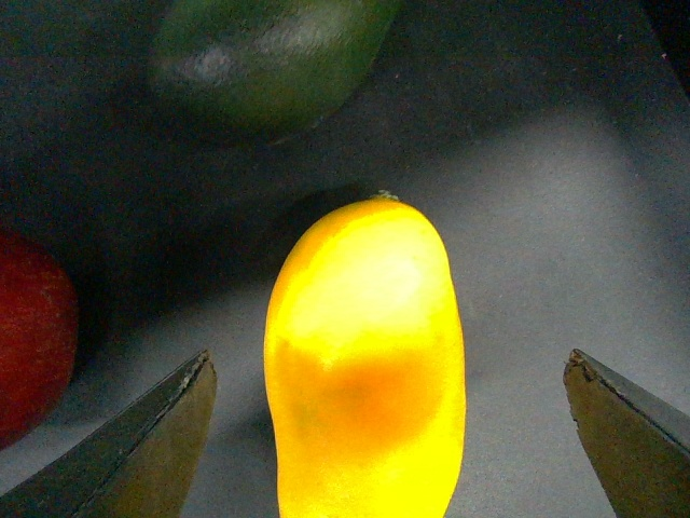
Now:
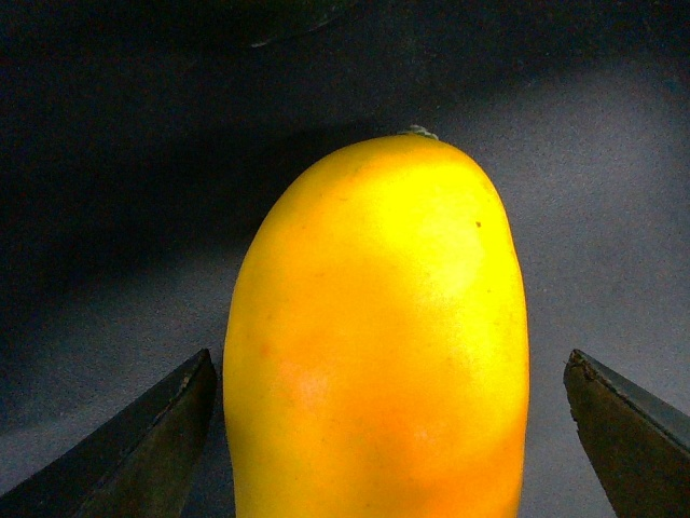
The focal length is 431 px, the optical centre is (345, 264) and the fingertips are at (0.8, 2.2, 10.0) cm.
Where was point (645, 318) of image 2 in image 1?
[586, 313]
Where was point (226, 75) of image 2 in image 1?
[254, 162]
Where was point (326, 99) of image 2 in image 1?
[326, 170]
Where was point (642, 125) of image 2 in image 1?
[571, 163]
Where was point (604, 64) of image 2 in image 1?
[536, 119]
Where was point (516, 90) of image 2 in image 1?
[468, 147]
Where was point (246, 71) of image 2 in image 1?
[267, 159]
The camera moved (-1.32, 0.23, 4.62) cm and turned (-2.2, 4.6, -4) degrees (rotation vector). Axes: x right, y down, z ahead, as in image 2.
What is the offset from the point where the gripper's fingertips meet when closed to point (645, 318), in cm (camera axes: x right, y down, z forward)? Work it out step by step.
Match in image 1: (586, 313)
Lens distortion: small
Corrected for the turn = (586, 313) rotated by (2.2, -4.6, 4) degrees = (538, 309)
Parallax in x = 538 - 645 = -107 px
Pixels from centre = 538 - 345 = 193 px
Depth = (focal length × move right - pixels from centre × move ahead) / parallax = (431 × (-1.32) - 193 × 4.62) / (-107) = (-568.92 - 891.66) / (-107) = -1460.58 / (-107) = 13.7 cm
Right of the camera = (x - centre x) × depth / focal length = (645 - 345) × 13.7 / 431 = 9.5 cm
Down from the camera = (y - centre y) × depth / focal length = (318 - 264) × 13.7 / 431 = 1.7 cm
Offset = (right, down, depth) - fingertips = (9.5, 1.7, 13.7) - (0.8, 2.2, 10.0) = (8.7, -0.5, 3.7) cm
If I closed now, would that point be between the fingertips? no
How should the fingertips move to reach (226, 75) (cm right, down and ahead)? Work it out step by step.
Match in image 1: (254, 162)
Lens distortion: small
Corrected for the turn = (254, 162) rotated by (2.2, -4.6, 4) degrees = (224, 135)
Parallax in y = 135 - 75 = 60 px
Pixels from centre = 135 - 264 = -129 px
Depth = (focal length × move down - pixels from centre × move ahead) / parallax = (431 × 0.23 - (-129) × 4.62) / 60 = (99.13 - (-595.98)) / 60 = 695.11 / 60 = 11.6 cm
Right of the camera = (x - centre x) × depth / focal length = (226 - 345) × 11.6 / 431 = -3.2 cm
Down from the camera = (y - centre y) × depth / focal length = (75 - 264) × 11.6 / 431 = -5.1 cm
Offset = (right, down, depth) - fingertips = (-3.2, -5.1, 11.6) - (0.8, 2.2, 10.0) = (-4.0, -7.3, 1.6) cm
If I closed now, would that point be between the fingertips? no
